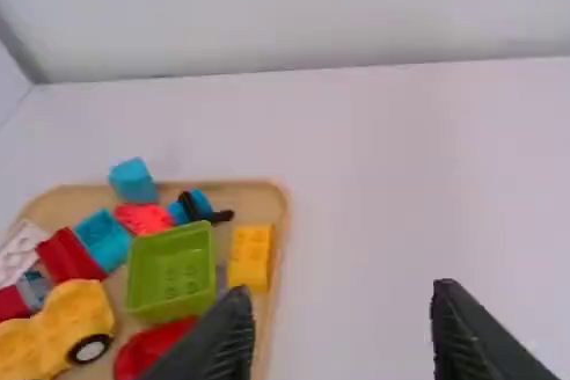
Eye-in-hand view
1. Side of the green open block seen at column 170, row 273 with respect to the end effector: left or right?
Left, judging by the image.
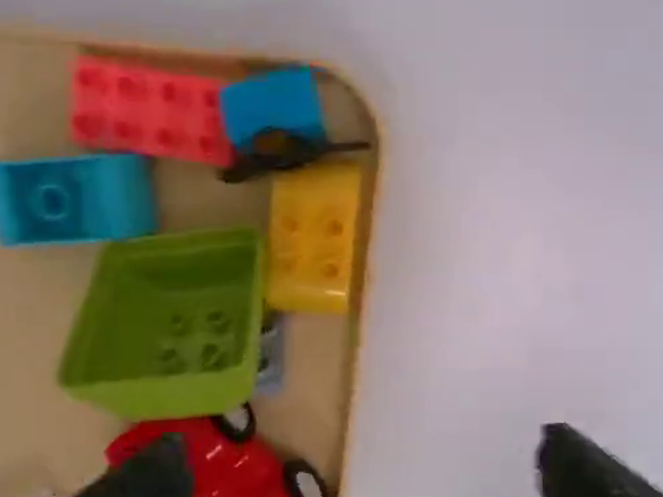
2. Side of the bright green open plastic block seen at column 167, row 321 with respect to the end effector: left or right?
Left, judging by the image.
